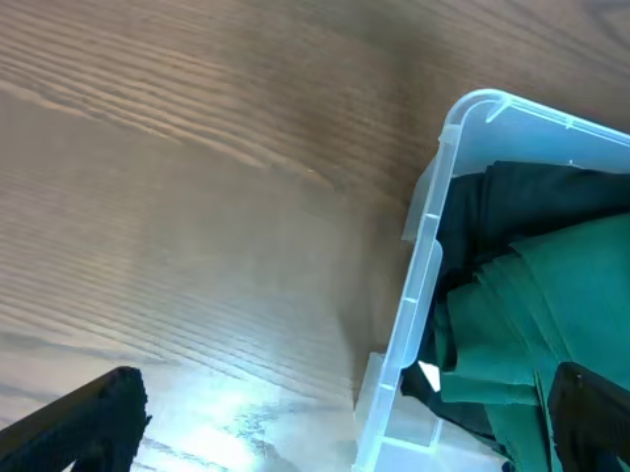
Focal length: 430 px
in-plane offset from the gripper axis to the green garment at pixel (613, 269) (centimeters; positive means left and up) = (-15.9, -5.2)
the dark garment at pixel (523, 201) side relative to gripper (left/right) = right
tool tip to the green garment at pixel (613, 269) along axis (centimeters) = 14.0
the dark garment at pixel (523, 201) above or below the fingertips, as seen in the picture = above
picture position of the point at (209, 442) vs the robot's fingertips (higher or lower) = lower
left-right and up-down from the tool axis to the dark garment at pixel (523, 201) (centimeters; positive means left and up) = (-13.8, -4.3)
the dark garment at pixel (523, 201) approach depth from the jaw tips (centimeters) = 22.5
